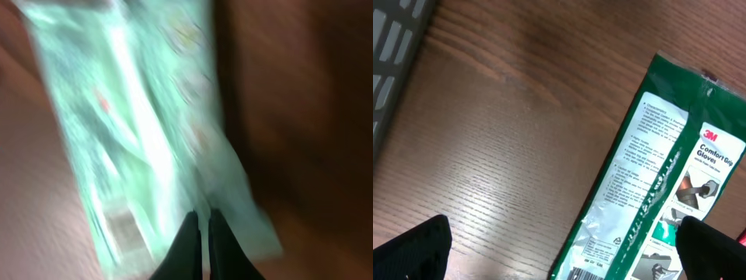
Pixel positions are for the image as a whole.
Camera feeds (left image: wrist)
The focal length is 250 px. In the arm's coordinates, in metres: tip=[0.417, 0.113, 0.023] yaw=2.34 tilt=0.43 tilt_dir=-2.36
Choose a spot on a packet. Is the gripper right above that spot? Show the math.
Packet: pixel (131, 117)
Where the gripper would land: (199, 209)
Gap right in the image ≈ -0.034 m
Gap up in the image ≈ 0.045 m
Image right, in the arm's axes = (cos(yaw), sin(yaw)) = (cos(2.34), sin(2.34)) = (-0.696, 0.718)
Image up, in the arm's axes = (-sin(yaw), cos(yaw)) = (-0.718, -0.696)
Move = gap right × image right + gap up × image up = -0.034 × (-0.696, 0.718) + 0.045 × (-0.718, -0.696) = (-0.009, -0.056) m
New position = tip + move = (0.417, 0.113) + (-0.009, -0.056) = (0.408, 0.057) m
Length of the move = √((-0.009)² + (-0.056)²) = 0.057 m
Lined up (within 0.02 m)? 0.057 ≥ 0.02, so no
